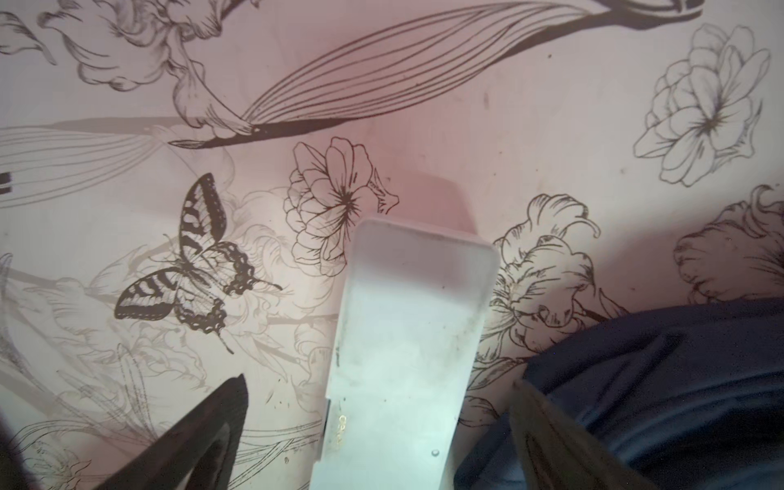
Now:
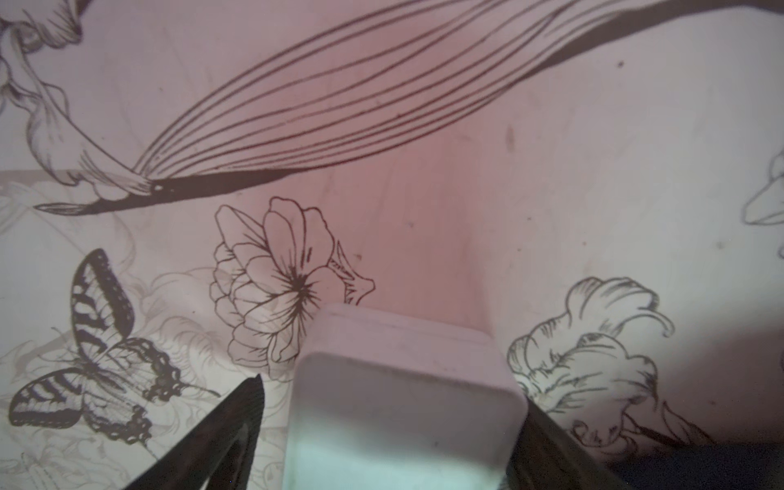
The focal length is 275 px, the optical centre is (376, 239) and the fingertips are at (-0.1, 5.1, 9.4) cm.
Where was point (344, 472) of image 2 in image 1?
[382, 306]
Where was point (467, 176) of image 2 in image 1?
[460, 124]
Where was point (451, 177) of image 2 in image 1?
[450, 124]
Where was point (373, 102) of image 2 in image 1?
[401, 76]
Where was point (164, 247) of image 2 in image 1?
[255, 172]
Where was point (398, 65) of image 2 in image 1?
[417, 54]
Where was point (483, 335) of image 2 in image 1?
[473, 234]
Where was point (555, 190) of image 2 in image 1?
[516, 134]
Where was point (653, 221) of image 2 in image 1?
[578, 155]
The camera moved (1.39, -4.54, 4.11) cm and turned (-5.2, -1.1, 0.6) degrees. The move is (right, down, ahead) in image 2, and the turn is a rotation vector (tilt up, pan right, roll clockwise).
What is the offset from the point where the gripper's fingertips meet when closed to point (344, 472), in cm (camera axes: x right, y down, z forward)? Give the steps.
In image 1: (382, 306)
Lens distortion: small
Without the rotation = (382, 306) rotated by (5.2, 1.1, -0.6) degrees = (388, 280)
Parallax in y = 280 − 472 = -192 px
Pixels from centre = 280 − 239 = 41 px
Depth = (focal length × move down − pixels from centre × move ahead) ÷ parallax = (275 × (-4.54) − 41 × 4.11) ÷ (-192) = (-1248.5 − 168.51) ÷ (-192) = -1417.01 ÷ (-192) = 7.4 cm
Right of the camera ≈ -0.9 cm
Down from the camera ≈ 5.9 cm
From the fingertips = (right, down, depth) − fingertips = (-0.9, 5.9, 7.4) − (-0.1, 5.1, 9.4) = (-0.8, 0.8, -2.0) cm
Between the fingers? yes
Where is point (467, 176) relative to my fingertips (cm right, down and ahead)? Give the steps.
In image 1: (460, 124)
Lens distortion: small
Without the rotation = (460, 124) rotated by (5.2, 1.1, -0.6) degrees = (468, 92)
Parallax in y = 92 − 176 = -84 px
Pixels from centre = 92 − 239 = -147 px
Depth = (focal length × move down − pixels from centre × move ahead) ÷ parallax = (275 × (-4.54) − (-147) × 4.11) ÷ (-84) = (-1248.5 − (-604.17)) ÷ (-84) = -644.33 ÷ (-84) = 7.7 cm
Right of the camera = (x − centre x) × depth ÷ focal length = (467 − 376) × 7.7 ÷ 275 = 2.5 cm
Down from the camera = (y − centre y) × depth ÷ focal length = (176 − 239) × 7.7 ÷ 275 = -1.8 cm
From the fingertips = (right, down, depth) − fingertips = (2.5, -1.8, 7.7) − (-0.1, 5.1, 9.4) = (2.6, -6.9, -1.7) cm
Between the fingers? no
